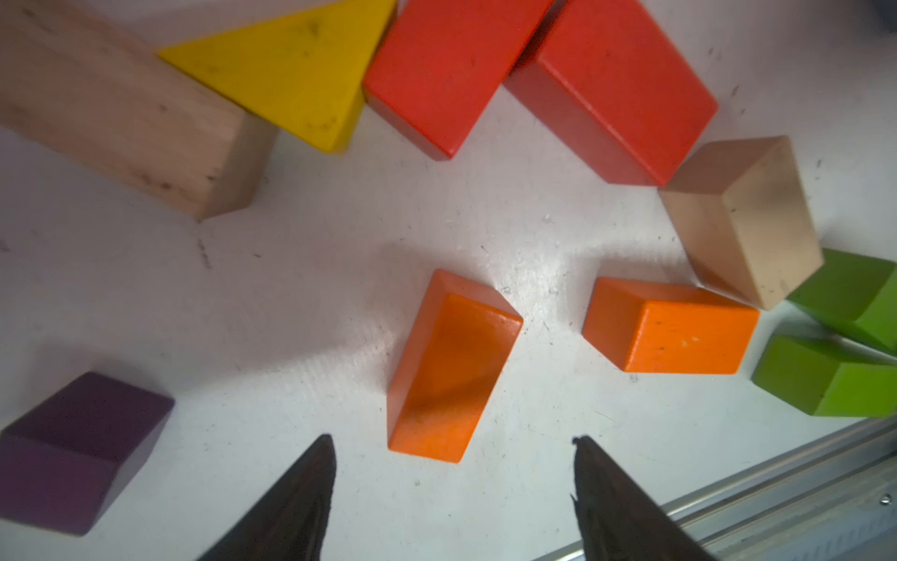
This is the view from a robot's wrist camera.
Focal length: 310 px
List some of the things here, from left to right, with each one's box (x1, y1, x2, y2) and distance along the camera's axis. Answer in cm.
yellow triangular block: [159, 0, 396, 152]; 7.5 cm
red wooden block: [364, 0, 553, 160]; 8.0 cm
orange wooden block: [387, 270, 523, 463]; 10.7 cm
red wooden block: [505, 0, 718, 187]; 8.9 cm
orange wooden block: [583, 278, 759, 374]; 12.0 cm
natural wood block: [660, 137, 822, 309]; 11.4 cm

